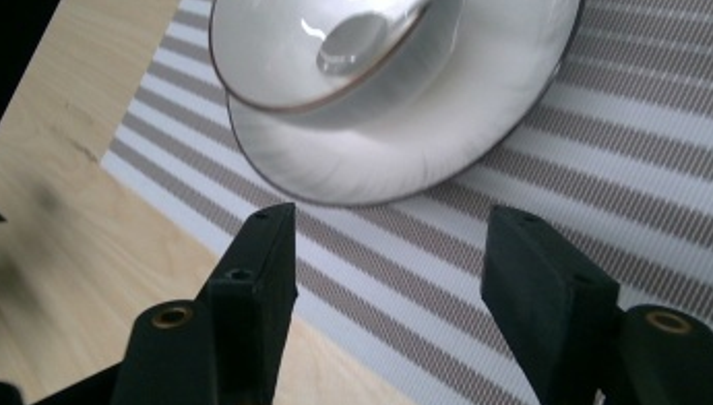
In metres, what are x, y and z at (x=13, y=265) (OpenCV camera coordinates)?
(-0.301, 0.055, 0.384)

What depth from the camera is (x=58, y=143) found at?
395 mm

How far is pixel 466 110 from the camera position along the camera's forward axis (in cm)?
20.4

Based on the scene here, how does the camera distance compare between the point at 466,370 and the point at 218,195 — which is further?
the point at 218,195

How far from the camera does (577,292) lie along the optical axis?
0.069 metres

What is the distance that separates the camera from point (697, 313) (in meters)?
0.154

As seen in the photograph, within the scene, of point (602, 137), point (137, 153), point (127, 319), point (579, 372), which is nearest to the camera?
point (579, 372)

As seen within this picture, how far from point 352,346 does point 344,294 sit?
2.5 centimetres

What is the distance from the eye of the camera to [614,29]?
0.189 meters

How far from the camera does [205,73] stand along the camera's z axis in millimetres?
315

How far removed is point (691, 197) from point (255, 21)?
0.192 metres

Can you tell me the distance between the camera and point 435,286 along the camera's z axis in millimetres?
200

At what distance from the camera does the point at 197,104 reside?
31.1cm

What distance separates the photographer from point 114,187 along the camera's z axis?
0.336 meters

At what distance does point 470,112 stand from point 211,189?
6.59 inches

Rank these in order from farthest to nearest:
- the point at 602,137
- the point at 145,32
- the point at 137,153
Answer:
the point at 145,32 → the point at 137,153 → the point at 602,137

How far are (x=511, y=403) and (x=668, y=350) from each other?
129 mm

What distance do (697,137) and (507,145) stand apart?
2.65 inches

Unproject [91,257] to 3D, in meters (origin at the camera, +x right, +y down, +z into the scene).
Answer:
(-0.198, 0.041, 0.330)

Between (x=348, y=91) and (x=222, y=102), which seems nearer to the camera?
(x=348, y=91)

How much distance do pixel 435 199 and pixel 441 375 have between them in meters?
0.077

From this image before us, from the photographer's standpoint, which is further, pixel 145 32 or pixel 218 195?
pixel 145 32

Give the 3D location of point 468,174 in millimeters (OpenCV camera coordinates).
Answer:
(50, -13, 205)
